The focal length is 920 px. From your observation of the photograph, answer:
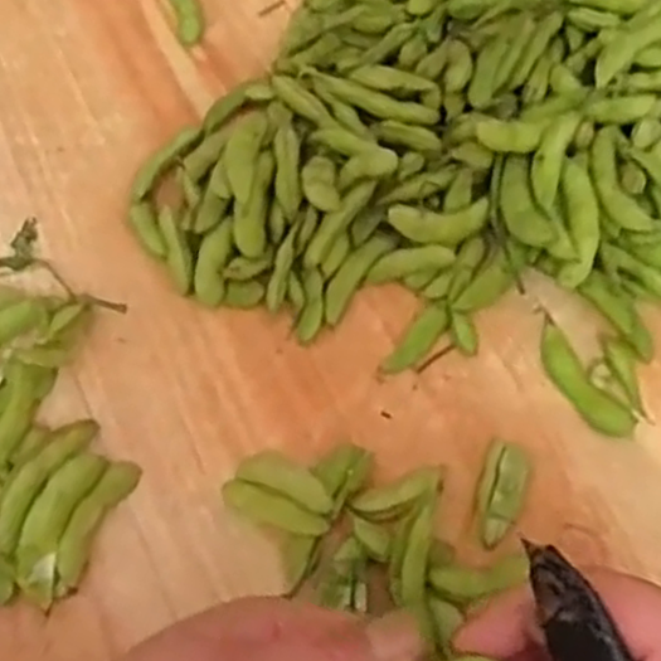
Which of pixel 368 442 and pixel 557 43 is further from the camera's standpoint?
pixel 557 43

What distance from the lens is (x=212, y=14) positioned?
1.538 ft

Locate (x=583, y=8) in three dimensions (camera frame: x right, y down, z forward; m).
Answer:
(0.119, -0.152, 0.425)

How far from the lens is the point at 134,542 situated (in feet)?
1.207

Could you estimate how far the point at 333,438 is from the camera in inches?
15.05

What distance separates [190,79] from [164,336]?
13.9 cm

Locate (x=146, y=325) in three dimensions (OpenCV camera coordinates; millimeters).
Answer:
(-81, -3, 405)

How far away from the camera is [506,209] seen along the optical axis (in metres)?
0.396

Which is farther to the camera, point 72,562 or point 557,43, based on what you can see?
point 557,43

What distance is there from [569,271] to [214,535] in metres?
0.179

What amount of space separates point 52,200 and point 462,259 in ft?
0.640

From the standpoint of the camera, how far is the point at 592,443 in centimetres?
38.1

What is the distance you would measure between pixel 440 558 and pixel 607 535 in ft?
0.217

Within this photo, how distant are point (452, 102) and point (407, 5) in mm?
54

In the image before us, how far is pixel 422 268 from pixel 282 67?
0.122 metres

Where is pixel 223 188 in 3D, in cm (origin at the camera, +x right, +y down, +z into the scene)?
(-4.6, -6.2, 39.4)

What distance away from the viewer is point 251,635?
260 mm

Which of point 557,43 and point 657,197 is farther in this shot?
point 557,43

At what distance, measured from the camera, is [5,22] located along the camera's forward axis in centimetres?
47.4

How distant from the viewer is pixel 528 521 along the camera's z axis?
36.8cm

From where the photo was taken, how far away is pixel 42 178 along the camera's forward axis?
435 mm
